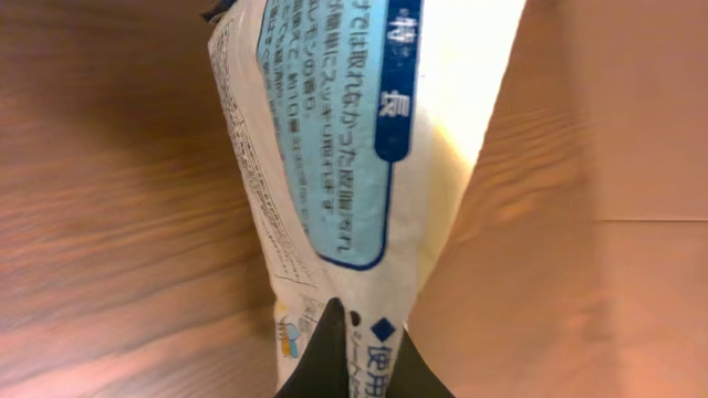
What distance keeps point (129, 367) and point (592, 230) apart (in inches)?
23.34

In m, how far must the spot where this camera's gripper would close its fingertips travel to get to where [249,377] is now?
0.17

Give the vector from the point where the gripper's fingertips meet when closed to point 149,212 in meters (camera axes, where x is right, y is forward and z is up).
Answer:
(-0.115, 0.110, 0.026)

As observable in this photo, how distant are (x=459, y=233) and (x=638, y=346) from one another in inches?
17.60

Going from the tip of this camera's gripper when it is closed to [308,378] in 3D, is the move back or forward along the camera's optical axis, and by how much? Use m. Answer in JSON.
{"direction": "back", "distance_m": 0.035}

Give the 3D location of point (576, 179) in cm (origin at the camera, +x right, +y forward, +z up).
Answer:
(32.7, 51.5, 2.6)

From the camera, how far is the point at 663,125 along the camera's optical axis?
489 millimetres

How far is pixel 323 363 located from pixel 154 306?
0.18 meters

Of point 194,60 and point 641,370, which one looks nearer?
point 194,60

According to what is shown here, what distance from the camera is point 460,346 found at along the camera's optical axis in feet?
1.15

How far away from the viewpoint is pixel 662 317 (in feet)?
1.75

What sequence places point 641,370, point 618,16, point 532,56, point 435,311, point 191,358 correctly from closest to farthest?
point 191,358
point 435,311
point 532,56
point 618,16
point 641,370

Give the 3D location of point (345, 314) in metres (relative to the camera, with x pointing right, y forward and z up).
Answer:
(-0.001, 0.076, -0.025)

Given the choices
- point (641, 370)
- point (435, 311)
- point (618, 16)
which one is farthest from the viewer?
point (641, 370)

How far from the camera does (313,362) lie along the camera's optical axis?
0.211ft

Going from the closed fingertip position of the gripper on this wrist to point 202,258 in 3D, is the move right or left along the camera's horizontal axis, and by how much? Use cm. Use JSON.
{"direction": "left", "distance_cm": 9.1}

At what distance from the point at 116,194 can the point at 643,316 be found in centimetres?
70.1

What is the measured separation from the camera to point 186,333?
0.21 meters

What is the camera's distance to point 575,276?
49.6 centimetres

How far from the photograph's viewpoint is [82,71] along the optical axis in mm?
190

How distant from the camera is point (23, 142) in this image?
0.17 metres

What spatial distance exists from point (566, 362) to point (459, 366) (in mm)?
223

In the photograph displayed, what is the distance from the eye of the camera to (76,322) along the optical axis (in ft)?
0.60

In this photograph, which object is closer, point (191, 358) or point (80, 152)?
point (80, 152)

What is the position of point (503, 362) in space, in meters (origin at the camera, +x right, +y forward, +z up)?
(0.168, 0.391, -0.181)

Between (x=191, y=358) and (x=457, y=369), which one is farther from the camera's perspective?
(x=457, y=369)

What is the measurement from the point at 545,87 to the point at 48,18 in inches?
20.32
